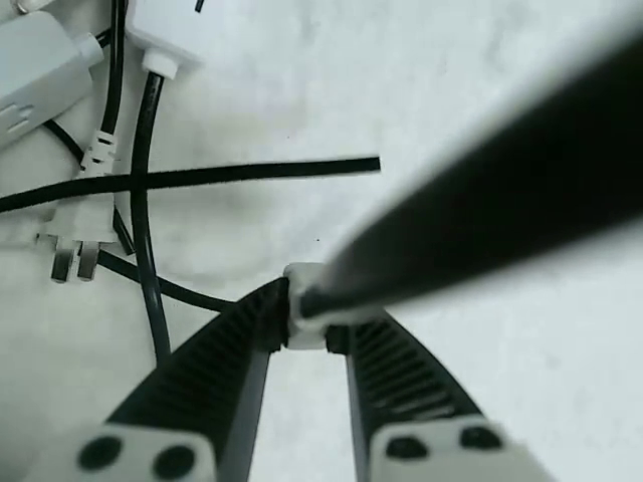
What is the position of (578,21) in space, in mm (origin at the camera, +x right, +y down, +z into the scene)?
(112, -91, 194)

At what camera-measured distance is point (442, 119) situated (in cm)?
18.8

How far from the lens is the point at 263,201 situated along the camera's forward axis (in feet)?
0.590

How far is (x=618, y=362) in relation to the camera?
0.665ft

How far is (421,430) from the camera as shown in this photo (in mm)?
77

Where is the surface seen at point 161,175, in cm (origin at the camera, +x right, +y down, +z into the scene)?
(-5.6, -2.2, 16.7)

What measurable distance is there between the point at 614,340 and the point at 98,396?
0.711ft

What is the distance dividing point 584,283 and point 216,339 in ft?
0.551

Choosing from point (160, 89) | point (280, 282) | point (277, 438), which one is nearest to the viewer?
point (280, 282)

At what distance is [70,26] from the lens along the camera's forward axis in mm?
163

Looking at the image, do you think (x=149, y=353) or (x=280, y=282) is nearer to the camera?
(x=280, y=282)

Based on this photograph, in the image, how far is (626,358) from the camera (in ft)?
0.666

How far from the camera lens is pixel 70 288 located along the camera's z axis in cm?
17.3

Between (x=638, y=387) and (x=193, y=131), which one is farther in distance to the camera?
(x=638, y=387)

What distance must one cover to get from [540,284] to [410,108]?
0.093 meters

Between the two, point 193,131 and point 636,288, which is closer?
point 193,131

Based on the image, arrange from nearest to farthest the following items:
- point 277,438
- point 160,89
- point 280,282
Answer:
point 280,282
point 160,89
point 277,438

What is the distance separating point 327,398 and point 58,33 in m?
0.160

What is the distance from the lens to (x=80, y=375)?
0.174 metres

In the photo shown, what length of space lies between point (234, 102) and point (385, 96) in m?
0.060

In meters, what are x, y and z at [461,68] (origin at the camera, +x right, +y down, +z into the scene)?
(0.060, -0.068, 0.188)

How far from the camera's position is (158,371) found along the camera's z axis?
94 mm

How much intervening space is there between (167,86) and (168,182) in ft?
0.121
